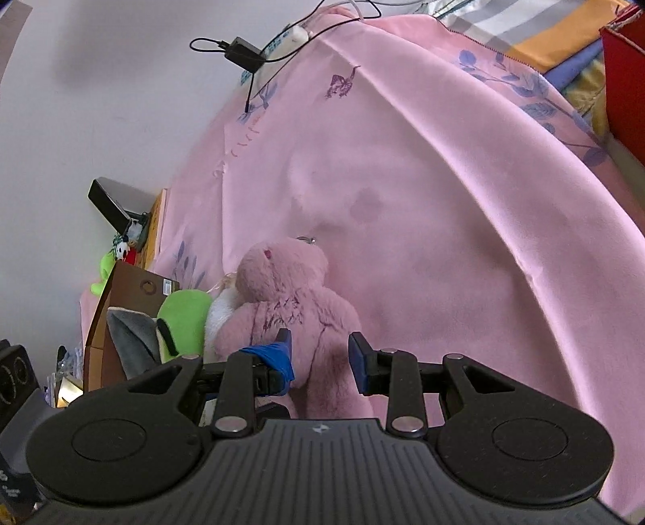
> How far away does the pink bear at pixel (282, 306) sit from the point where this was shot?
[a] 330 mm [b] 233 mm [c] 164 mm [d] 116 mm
c
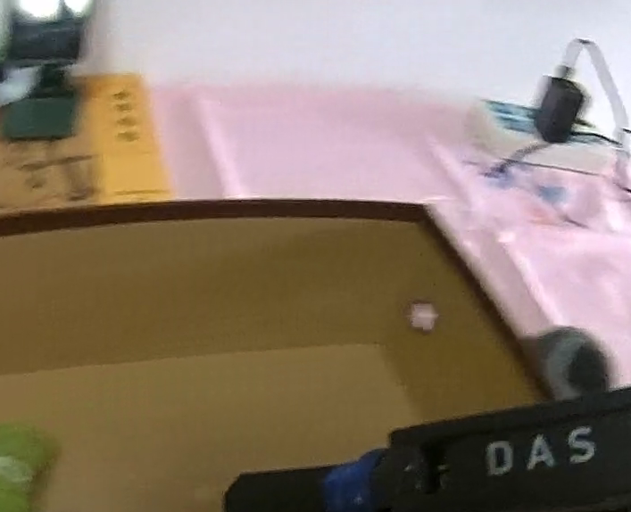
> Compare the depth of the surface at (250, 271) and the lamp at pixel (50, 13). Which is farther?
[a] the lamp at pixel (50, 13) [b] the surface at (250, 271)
a
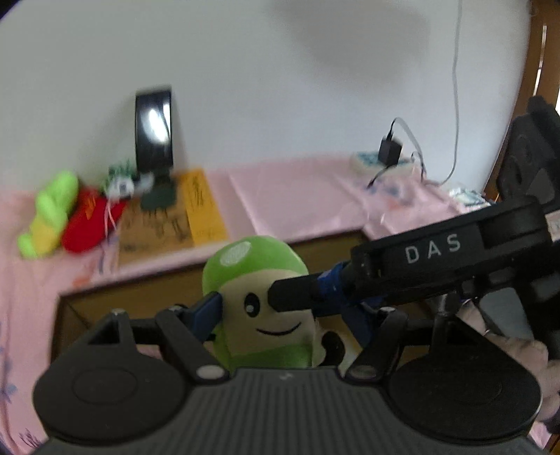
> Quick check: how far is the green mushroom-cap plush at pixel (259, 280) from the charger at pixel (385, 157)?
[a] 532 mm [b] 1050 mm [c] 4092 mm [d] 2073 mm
a
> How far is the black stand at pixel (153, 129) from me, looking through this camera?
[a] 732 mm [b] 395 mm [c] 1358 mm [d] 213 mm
b
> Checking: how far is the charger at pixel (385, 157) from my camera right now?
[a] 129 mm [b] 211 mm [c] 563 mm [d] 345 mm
c
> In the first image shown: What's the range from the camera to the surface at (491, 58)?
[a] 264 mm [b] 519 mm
a
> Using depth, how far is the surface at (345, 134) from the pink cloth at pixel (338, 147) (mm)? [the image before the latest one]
30 mm
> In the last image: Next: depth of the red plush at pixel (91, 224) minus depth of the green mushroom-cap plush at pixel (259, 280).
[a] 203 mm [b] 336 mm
a
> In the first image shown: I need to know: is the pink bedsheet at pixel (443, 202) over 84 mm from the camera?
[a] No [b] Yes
b
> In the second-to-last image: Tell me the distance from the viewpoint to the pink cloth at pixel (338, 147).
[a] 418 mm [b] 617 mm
b
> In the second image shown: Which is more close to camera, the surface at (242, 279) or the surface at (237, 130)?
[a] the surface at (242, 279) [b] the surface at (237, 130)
a
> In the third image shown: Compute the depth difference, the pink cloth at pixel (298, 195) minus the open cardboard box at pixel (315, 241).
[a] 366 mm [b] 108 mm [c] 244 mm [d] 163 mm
c
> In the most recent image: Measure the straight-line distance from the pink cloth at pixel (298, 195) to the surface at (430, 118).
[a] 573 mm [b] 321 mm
a
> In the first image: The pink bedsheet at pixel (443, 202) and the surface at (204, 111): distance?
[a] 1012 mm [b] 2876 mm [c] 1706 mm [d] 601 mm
d
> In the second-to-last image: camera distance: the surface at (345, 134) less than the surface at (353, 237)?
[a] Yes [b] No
b
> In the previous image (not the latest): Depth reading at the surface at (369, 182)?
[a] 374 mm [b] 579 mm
b
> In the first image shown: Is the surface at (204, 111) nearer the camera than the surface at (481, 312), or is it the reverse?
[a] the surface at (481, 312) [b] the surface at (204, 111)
a
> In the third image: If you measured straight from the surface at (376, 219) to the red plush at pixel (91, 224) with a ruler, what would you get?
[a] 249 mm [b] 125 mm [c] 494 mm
c
